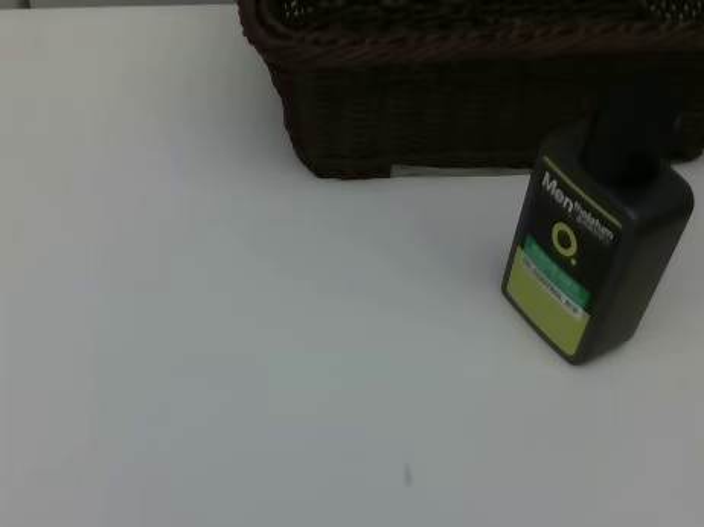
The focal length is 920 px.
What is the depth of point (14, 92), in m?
0.57
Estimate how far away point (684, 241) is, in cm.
48.9
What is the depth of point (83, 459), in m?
0.41
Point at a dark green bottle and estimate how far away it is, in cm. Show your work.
Location: (595, 252)
Opposite edges: (529, 181), (674, 250)
Apparent size = sqrt((674 - 529)**2 + (250 - 181)**2) = 161 px
True size ~ 6.5 cm
Depth = focal length * true size / apparent size = 920 * 6.5 / 161 = 37.1 cm
